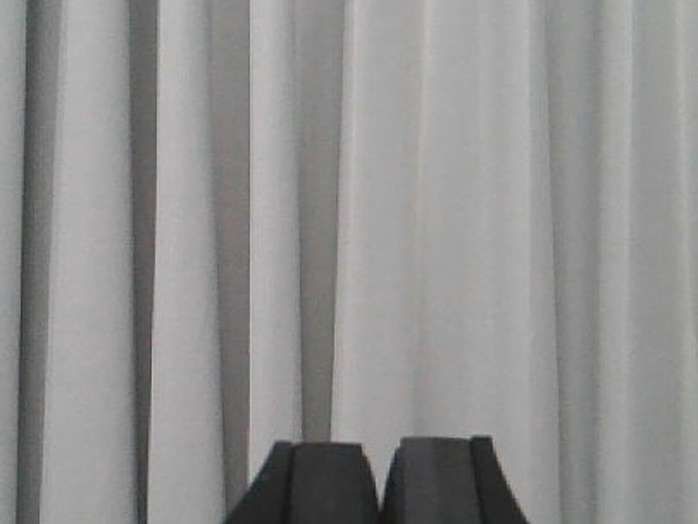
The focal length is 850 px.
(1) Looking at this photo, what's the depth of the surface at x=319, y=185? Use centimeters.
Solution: 81 cm.
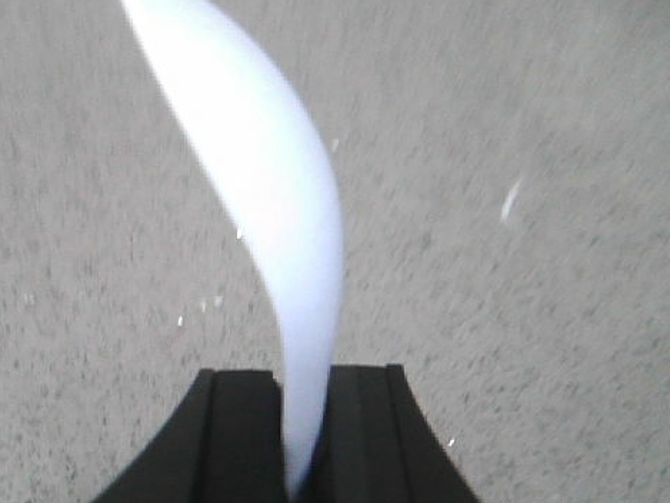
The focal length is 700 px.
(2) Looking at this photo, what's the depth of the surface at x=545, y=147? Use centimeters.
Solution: 46 cm.
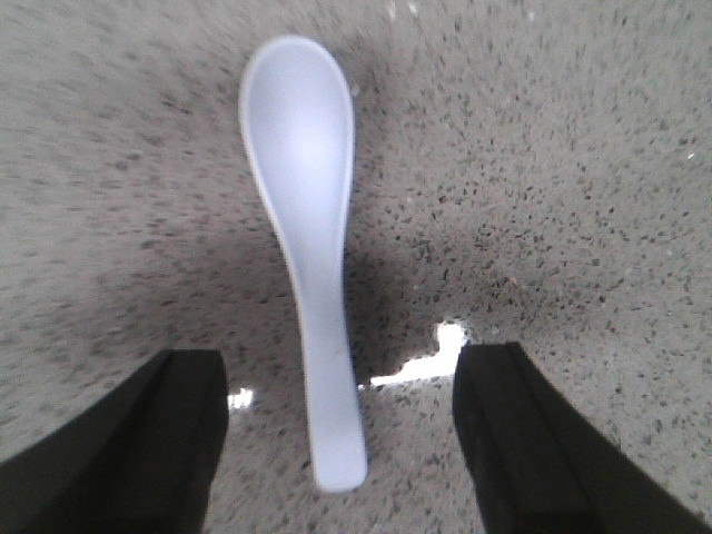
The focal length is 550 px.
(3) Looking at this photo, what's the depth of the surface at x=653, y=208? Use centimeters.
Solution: 22 cm.
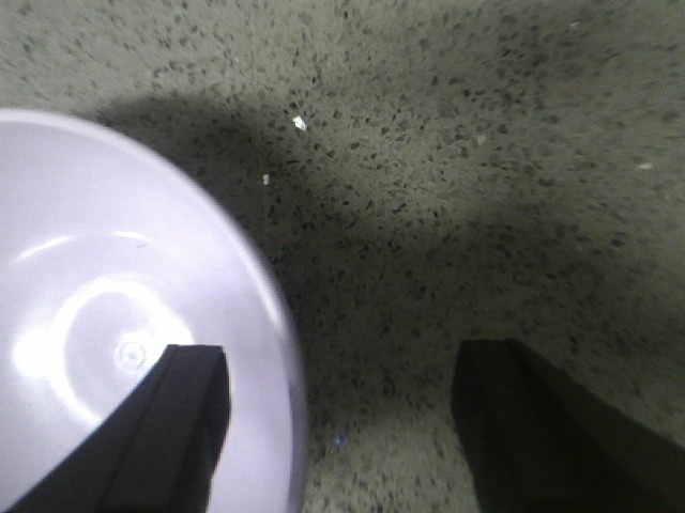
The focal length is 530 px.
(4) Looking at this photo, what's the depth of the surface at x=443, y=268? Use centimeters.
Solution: 16 cm.
